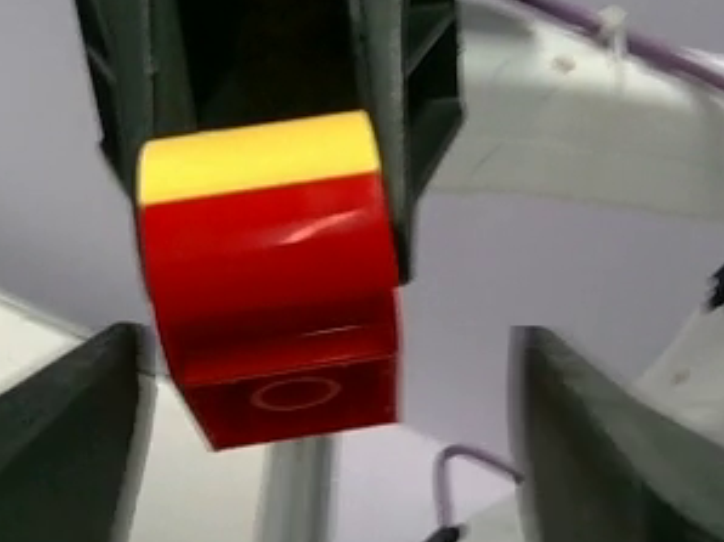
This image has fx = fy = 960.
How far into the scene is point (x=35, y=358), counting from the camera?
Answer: Along the camera's viewing axis, point (x=35, y=358) is 0.664 metres out.
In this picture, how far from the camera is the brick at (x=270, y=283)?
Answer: The camera sees the brick at (x=270, y=283) at a depth of 0.124 metres.
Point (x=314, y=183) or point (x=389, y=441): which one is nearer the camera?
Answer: In this photo, of point (x=314, y=183) and point (x=389, y=441), the one closer to the camera is point (x=314, y=183).
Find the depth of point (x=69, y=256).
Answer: From the viewpoint of this photo, point (x=69, y=256) is 0.733 metres away.
